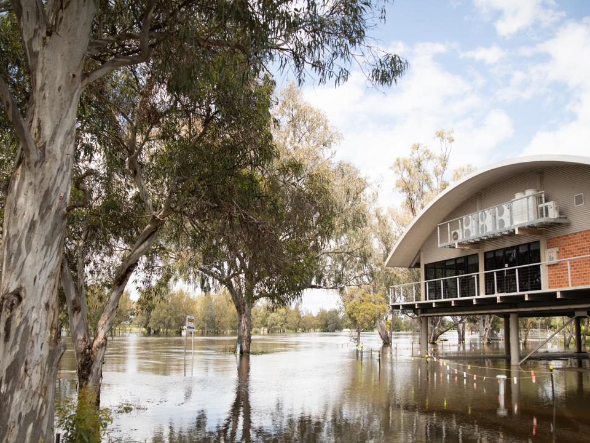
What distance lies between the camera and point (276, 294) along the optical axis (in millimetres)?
13419

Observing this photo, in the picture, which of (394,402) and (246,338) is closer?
(394,402)

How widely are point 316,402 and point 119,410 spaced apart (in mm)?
4917

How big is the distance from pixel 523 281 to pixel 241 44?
17312mm

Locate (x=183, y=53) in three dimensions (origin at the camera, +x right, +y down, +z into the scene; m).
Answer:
(-1.87, -2.82, 9.08)

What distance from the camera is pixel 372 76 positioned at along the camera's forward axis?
1013cm

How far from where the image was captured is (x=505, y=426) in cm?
1065

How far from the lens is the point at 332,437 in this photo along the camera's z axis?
9.83 metres

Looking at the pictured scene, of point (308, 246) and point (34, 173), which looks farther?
point (308, 246)

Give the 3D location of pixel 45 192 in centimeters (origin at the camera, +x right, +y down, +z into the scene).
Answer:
(-322, -37, 704)

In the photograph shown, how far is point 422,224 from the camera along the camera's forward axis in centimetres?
2714

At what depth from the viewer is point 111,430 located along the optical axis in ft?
34.8

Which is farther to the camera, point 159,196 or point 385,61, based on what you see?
point 159,196

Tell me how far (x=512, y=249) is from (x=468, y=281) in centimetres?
334

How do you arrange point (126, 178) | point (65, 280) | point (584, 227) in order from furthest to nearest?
point (584, 227)
point (126, 178)
point (65, 280)

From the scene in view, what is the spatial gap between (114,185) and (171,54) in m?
6.52

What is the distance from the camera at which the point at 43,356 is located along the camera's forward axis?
6808 mm

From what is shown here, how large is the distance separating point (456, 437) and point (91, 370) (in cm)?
783

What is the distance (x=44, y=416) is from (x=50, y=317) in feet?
4.02

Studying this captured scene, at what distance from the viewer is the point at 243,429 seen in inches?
421

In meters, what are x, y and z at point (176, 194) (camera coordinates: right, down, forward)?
(-2.80, -0.65, 12.79)

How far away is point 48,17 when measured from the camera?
743 cm

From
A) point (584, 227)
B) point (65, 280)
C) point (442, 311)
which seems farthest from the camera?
point (442, 311)
